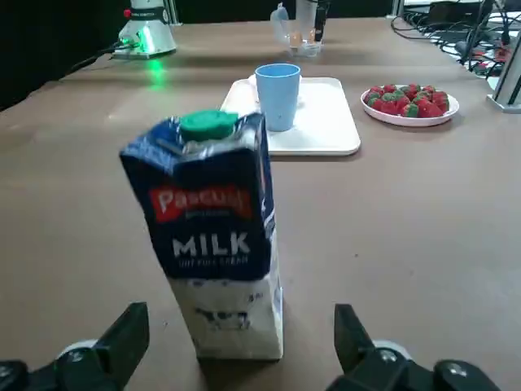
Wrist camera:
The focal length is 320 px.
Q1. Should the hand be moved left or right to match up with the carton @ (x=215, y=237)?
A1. left

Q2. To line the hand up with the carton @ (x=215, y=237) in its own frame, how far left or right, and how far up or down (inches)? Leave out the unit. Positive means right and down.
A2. (-0.7, -1.2)

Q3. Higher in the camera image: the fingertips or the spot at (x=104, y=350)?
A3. the fingertips

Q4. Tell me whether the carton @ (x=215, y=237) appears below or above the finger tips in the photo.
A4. above

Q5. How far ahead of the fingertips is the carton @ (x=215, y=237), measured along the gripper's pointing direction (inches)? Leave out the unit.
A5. 0.8

